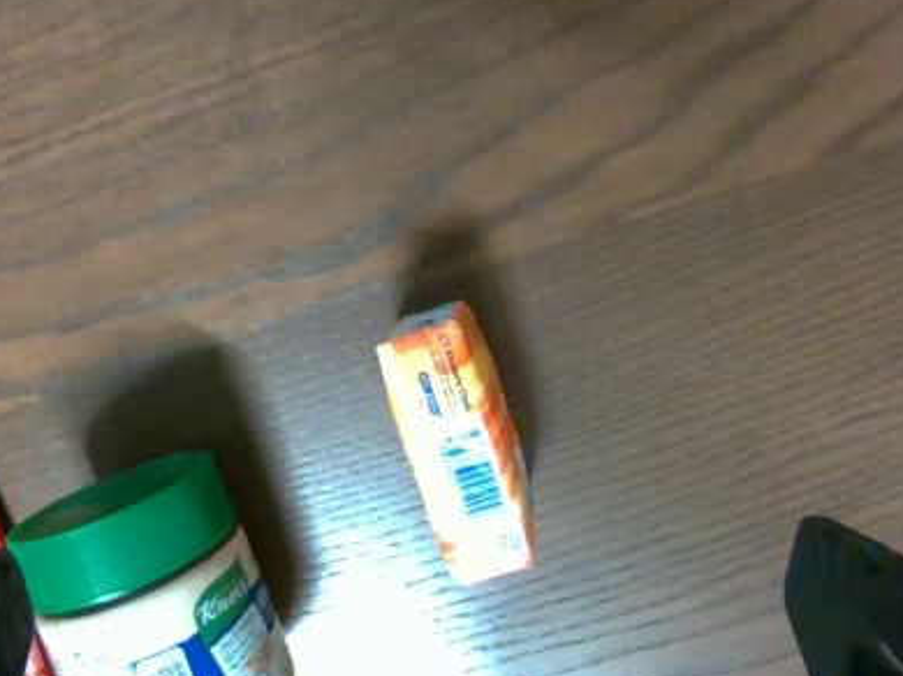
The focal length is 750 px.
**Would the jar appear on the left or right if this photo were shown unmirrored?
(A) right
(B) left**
(B)

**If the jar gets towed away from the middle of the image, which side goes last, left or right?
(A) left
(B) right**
(B)

